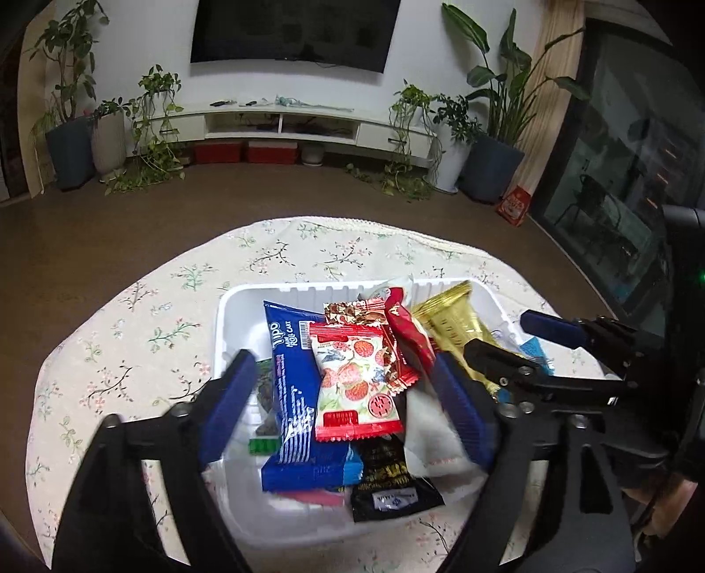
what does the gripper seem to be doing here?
Picking up or placing packaged snacks
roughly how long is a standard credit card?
About 8.6 cm
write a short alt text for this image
A two-jawed gripper reaches over a container of wrapped snacks on a floral tablecloth in a living room.
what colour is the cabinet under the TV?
The cabinet under the TV is white.
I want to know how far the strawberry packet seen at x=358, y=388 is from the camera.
151 mm
